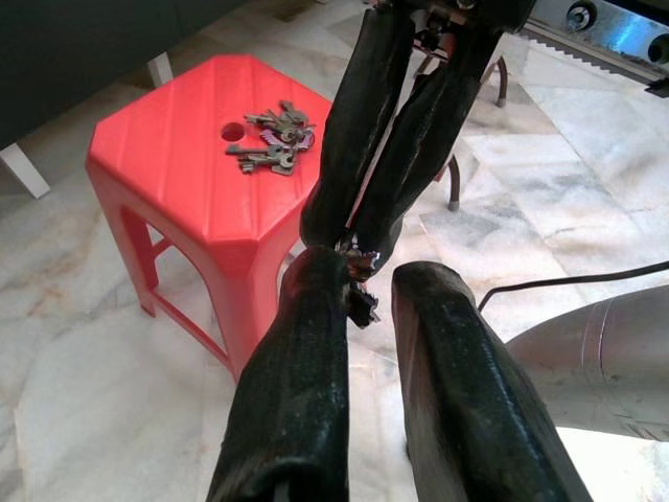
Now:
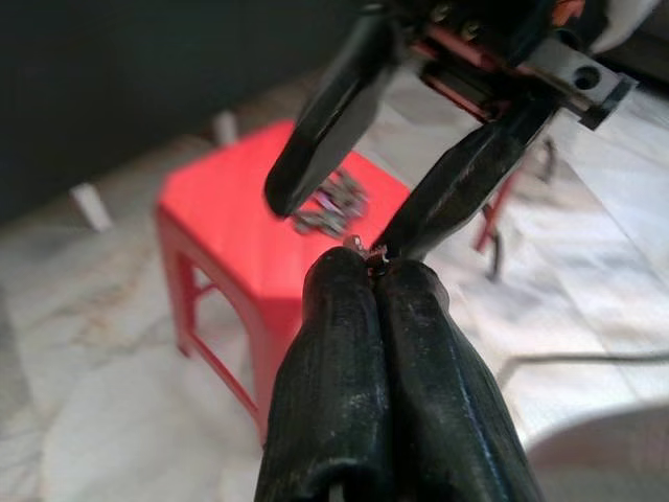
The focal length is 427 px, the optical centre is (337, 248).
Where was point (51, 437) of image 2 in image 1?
[21, 411]
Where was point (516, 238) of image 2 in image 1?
[473, 166]
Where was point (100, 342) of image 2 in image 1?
[58, 312]
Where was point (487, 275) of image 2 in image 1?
[446, 204]
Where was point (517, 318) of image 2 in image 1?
[477, 244]
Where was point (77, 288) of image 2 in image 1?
[23, 259]
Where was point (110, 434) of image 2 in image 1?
[82, 400]
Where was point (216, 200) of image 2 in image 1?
[153, 146]
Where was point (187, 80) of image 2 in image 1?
[107, 17]
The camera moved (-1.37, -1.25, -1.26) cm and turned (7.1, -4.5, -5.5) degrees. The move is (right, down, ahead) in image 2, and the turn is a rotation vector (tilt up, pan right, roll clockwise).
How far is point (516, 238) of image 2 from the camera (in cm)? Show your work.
In image 1: (473, 166)
Lens distortion: small
With the camera's turn undone = (473, 166) rotated by (-7.1, 4.5, 5.5) degrees = (514, 233)
Parallax in y = 233 - 238 = -5 px, too small to triangulate
Depth ≈ 112.1 cm
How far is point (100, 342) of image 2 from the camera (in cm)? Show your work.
In image 1: (58, 312)
Lens distortion: small
With the camera's turn undone = (58, 312) rotated by (-7.1, 4.5, 5.5) degrees = (91, 338)
Parallax in x = 91 - 100 = -9 px, too small to triangulate
Depth ≈ 86.4 cm
